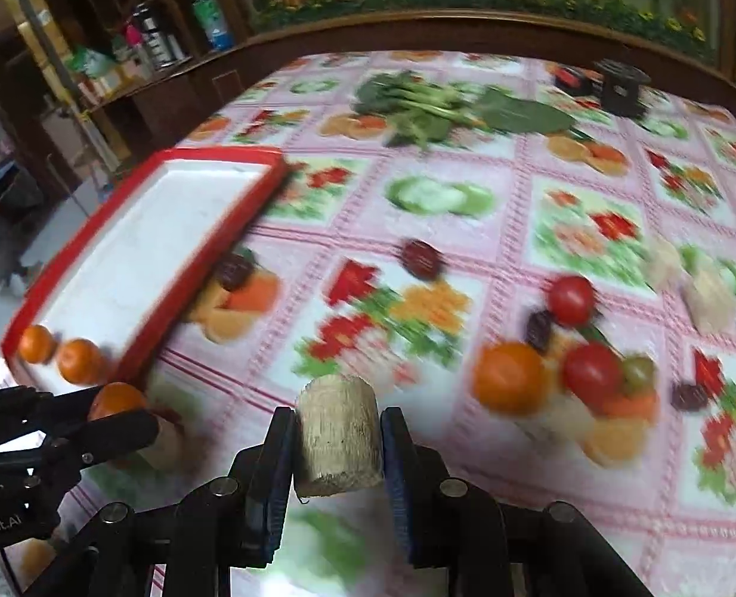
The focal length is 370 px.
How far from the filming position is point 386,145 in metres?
0.331

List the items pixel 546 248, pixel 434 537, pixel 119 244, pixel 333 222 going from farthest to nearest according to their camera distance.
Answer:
pixel 119 244 > pixel 333 222 > pixel 546 248 > pixel 434 537

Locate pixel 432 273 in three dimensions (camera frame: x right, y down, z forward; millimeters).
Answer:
(38, -15, 215)

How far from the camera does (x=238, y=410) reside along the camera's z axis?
19.0 centimetres

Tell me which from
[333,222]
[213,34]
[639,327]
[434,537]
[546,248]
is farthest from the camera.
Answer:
[213,34]

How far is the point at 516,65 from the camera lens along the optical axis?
0.428 m

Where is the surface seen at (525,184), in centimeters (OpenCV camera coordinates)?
(12.6, -9.2, 26.4)

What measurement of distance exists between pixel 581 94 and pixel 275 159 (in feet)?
1.289

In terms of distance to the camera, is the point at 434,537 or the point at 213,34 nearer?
the point at 434,537

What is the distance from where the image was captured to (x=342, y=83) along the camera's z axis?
18.38 inches

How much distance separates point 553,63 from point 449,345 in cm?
51.2

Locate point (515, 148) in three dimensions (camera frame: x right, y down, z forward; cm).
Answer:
(13.7, -13.8, 29.8)

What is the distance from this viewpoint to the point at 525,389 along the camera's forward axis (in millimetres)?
146

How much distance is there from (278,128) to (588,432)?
17.00 inches

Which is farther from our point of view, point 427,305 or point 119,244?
point 119,244

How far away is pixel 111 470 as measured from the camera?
17.3 centimetres

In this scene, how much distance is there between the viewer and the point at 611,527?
119 millimetres

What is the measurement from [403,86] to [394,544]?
435 mm

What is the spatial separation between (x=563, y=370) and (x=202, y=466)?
0.639 ft

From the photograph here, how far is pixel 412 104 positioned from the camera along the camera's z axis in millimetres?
348

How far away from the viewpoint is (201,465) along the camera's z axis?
172mm

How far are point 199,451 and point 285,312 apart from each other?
102mm

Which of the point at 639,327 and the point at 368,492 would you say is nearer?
the point at 368,492
